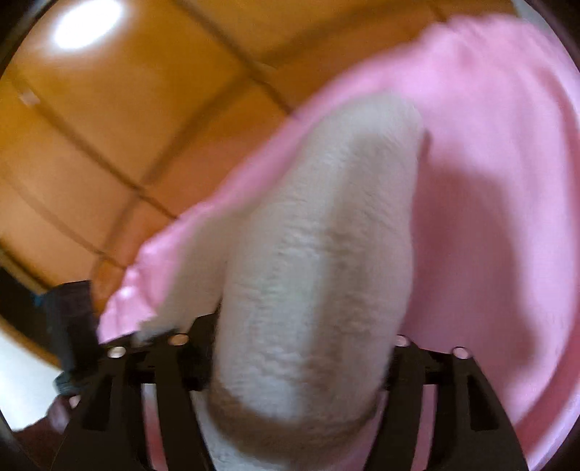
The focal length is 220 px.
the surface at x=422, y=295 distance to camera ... 15.3 cm
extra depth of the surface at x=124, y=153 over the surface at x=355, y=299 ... 31.0 cm
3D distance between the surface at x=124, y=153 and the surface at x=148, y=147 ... 7.0 cm
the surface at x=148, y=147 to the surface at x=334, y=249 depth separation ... 31.4 cm
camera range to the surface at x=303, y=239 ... 7.9 cm
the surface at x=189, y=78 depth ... 29.6 cm
